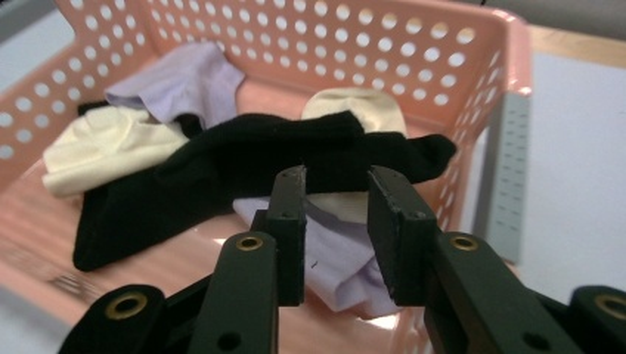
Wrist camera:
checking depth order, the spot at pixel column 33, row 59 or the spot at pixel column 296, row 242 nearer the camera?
It looks like the spot at pixel column 296, row 242 is nearer.
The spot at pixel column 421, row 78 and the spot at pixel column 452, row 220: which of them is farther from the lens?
Probably the spot at pixel column 421, row 78.
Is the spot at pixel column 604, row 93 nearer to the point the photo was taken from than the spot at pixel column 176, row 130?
no
